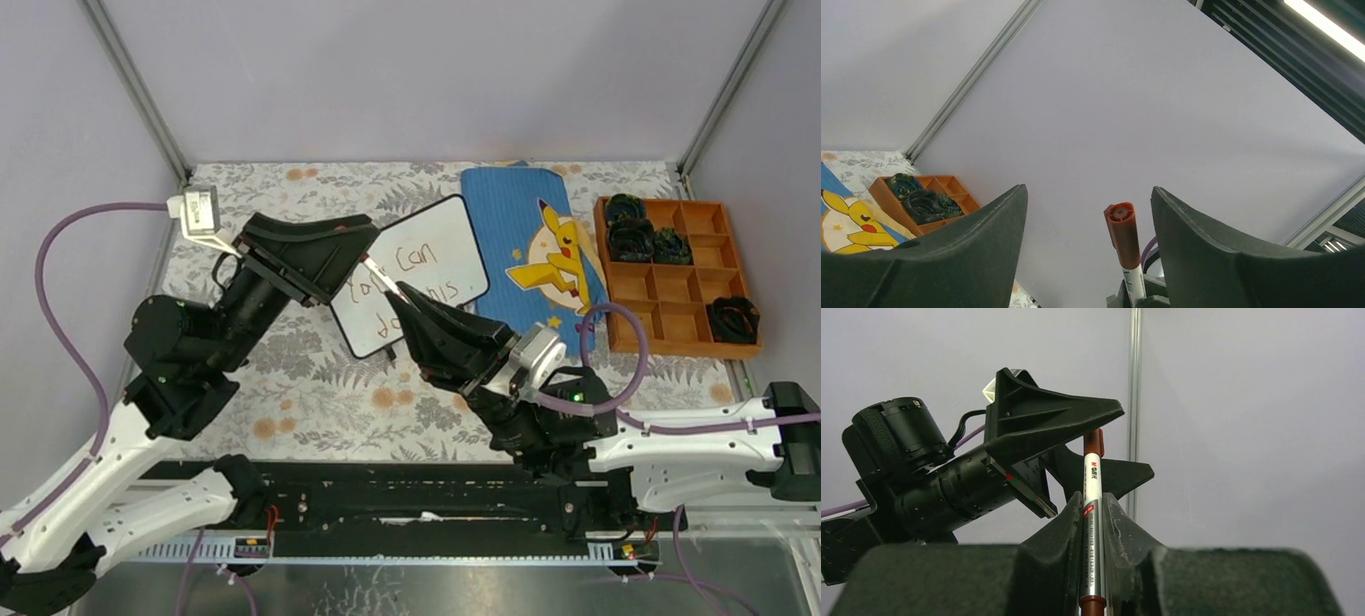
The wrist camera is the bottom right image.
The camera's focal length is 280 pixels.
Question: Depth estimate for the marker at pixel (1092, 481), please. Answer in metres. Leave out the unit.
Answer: 0.152

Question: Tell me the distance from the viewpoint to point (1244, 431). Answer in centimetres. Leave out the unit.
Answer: 71.2

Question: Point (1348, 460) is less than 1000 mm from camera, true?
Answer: yep

